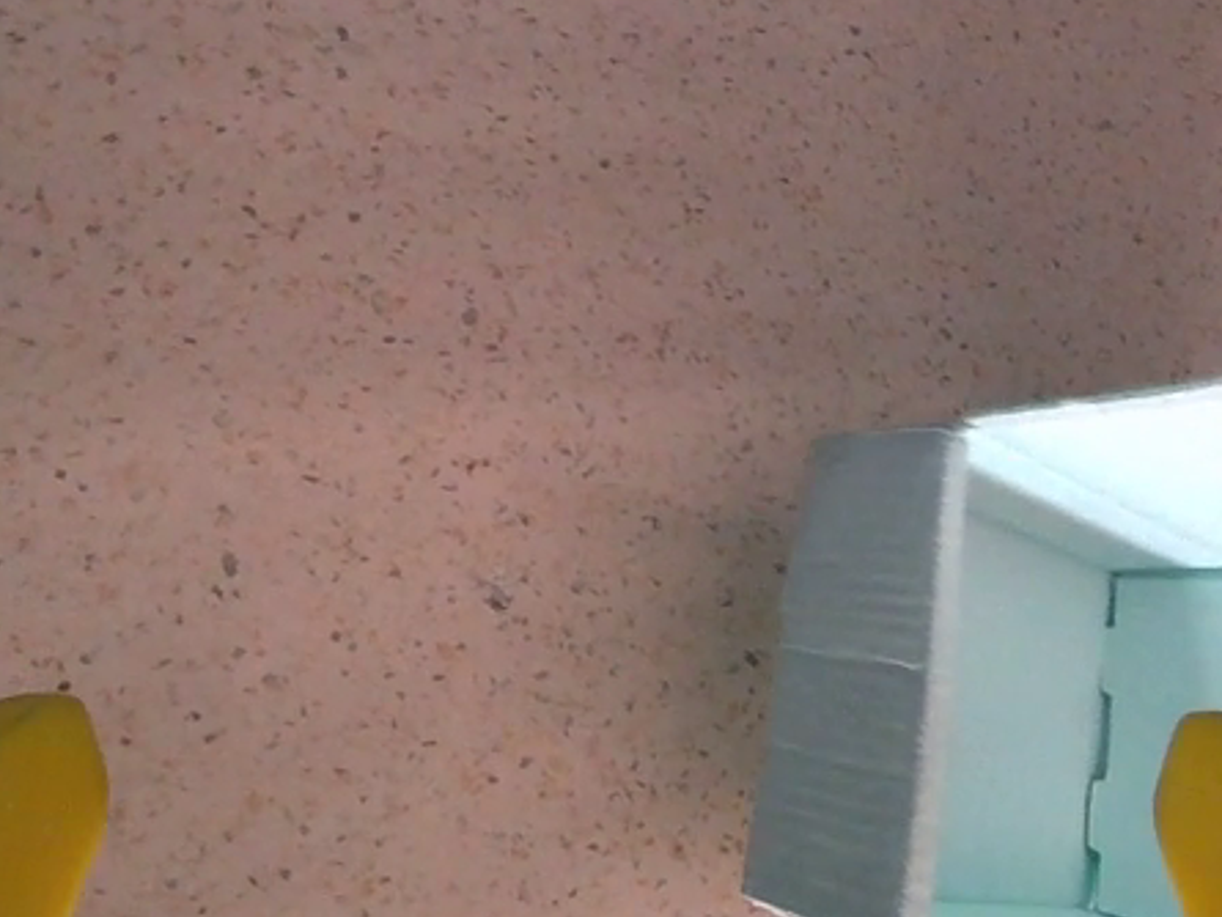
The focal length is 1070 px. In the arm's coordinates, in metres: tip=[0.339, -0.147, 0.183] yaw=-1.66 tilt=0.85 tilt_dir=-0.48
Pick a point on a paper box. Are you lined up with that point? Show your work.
Paper box: at (1017, 591)
Where the gripper would land if lowered straight down: (329, 718)
Error right in the picture ≈ 0.201 m
Error up in the picture ≈ 0.036 m
Picture right, in the arm's axes = (cos(yaw), sin(yaw)) = (cos(-1.66), sin(-1.66)) = (-0.089, -0.996)
Picture up, in the arm's axes = (-sin(yaw), cos(yaw)) = (0.996, -0.089)
Move = error right * picture right + error up * picture up = 0.201 * (-0.089, -0.996) + 0.036 * (0.996, -0.089) = (0.018, -0.203) m
Goal = tip + move = (0.339, -0.147) + (0.018, -0.203) = (0.357, -0.350) m
Distance to move = sqrt(0.018^2 + (-0.203)^2) = 0.204 m
Lined up (within 0.02 m)? 0.204 >= 0.02, so no
